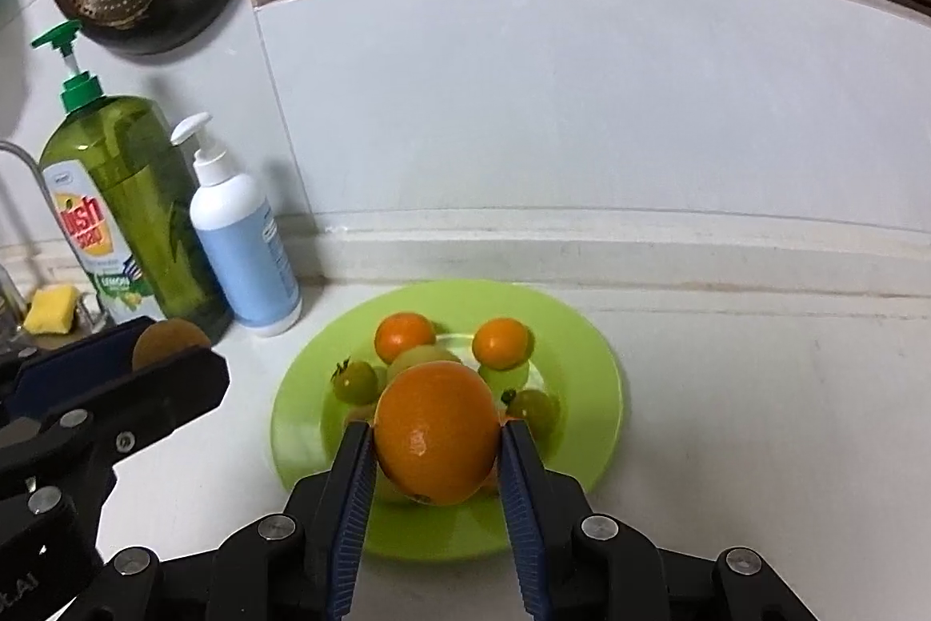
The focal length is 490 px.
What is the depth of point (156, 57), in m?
0.337
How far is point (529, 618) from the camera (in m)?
0.200
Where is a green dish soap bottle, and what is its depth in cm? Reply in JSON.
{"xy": [119, 186], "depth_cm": 29.0}
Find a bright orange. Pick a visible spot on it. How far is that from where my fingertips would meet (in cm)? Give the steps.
Where the fingertips would meet: at (439, 437), depth ≈ 12.9 cm
Bright orange: at (501, 342), depth ≈ 31.1 cm
Forward = object depth - fingertip depth = 31.1 - 12.9 = 18.2 cm
Right of the fingertips ≈ 4.1 cm
Down from the fingertips ≈ -1.1 cm
Distance = sqrt(forward^2 + right^2 + down^2) = sqrt(18.2^2 + 4.1^2 + (-1.1)^2) = 18.7 cm
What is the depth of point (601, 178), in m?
0.341
